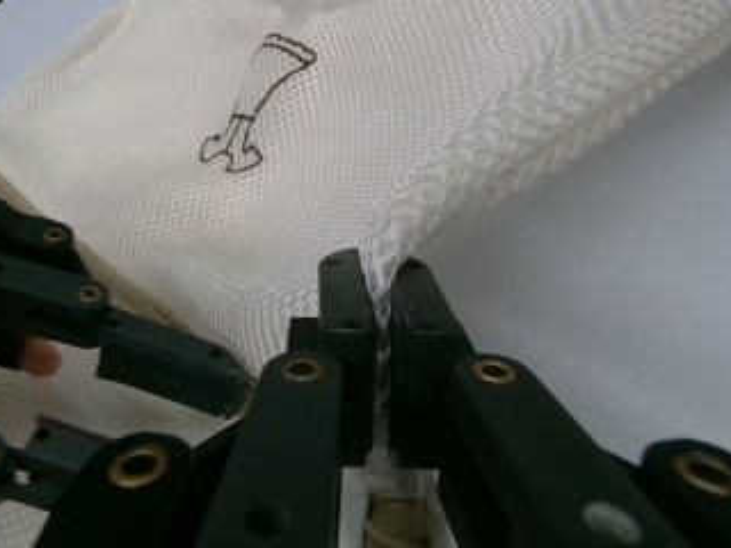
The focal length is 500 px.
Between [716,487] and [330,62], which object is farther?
[330,62]

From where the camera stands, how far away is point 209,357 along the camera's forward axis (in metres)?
0.16

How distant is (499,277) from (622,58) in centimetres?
7.7

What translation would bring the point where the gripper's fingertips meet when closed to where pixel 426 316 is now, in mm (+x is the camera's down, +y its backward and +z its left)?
(1, 29, -10)

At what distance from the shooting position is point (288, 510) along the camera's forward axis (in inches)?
1.90

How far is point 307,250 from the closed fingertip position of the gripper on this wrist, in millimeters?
106

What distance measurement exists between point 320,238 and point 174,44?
0.20m

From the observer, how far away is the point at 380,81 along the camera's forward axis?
0.807ft

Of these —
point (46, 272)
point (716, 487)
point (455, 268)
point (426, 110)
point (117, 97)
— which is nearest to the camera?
point (716, 487)

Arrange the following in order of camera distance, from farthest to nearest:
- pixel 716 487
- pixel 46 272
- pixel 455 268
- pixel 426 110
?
pixel 426 110, pixel 455 268, pixel 46 272, pixel 716 487

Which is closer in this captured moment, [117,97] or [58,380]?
[58,380]

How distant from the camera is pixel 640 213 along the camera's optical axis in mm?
183

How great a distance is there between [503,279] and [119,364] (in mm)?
134

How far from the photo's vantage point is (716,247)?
0.561ft

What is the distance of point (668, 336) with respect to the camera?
16.0 cm

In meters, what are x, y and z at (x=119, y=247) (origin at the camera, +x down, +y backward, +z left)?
(-0.013, -0.236, 0.121)

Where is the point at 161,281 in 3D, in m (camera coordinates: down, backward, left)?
(0.004, -0.221, 0.094)

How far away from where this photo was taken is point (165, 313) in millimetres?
216

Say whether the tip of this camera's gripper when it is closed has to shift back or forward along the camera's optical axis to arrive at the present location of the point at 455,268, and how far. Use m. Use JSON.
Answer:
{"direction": "forward", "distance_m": 0.075}

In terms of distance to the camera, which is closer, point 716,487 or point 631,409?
point 716,487

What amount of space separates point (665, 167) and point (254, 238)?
0.542ft

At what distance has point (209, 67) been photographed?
0.29 meters

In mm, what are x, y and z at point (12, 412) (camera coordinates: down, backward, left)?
(56, -190, 143)

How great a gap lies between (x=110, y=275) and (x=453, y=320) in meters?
0.20

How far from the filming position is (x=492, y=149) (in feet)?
0.40

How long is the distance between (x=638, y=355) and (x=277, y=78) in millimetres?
211

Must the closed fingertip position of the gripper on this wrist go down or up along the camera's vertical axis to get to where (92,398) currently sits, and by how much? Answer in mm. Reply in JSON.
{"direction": "down", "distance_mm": 46}
